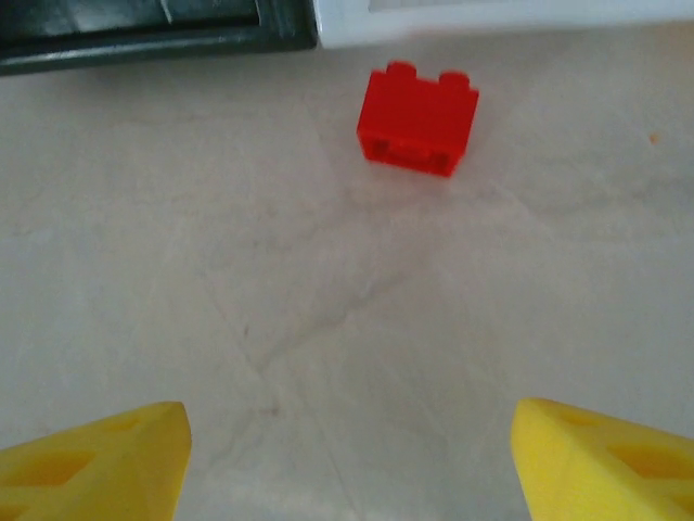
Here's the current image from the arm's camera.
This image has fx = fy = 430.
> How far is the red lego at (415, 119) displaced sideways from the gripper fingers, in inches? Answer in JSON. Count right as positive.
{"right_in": 0.8}
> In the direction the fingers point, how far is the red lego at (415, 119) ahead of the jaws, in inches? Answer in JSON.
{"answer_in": 2.3}
